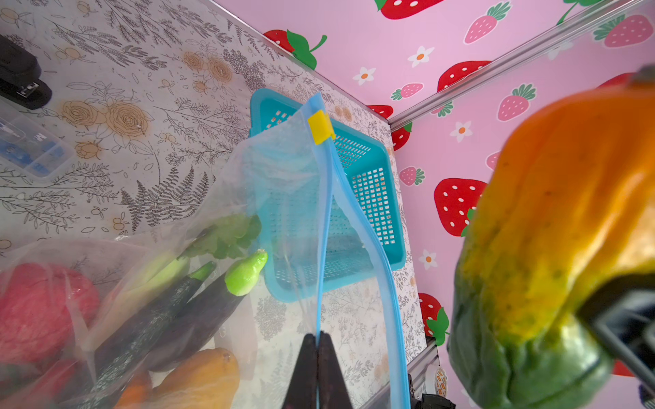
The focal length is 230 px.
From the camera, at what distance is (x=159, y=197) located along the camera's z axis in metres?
0.293

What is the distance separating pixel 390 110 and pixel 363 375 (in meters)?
0.762

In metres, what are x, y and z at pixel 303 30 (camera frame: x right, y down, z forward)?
(-0.031, -0.378, 0.501)

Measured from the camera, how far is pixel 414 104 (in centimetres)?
80.2

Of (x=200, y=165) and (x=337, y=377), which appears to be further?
(x=200, y=165)

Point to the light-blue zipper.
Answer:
[324, 248]

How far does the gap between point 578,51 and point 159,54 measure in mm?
902

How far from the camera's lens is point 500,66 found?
0.647 meters

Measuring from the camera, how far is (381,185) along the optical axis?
53.5 cm

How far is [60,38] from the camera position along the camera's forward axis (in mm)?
257

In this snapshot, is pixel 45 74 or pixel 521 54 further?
pixel 521 54

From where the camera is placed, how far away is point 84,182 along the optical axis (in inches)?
9.73

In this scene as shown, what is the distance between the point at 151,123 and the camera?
0.992 feet

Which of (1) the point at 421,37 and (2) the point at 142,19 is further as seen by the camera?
(1) the point at 421,37

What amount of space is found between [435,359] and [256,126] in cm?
82.3

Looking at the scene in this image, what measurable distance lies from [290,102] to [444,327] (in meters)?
0.778

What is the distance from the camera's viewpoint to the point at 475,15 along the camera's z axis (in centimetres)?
52.0

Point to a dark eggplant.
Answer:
[159,319]

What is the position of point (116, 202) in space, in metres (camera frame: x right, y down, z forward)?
(-0.231, -0.014, 0.263)
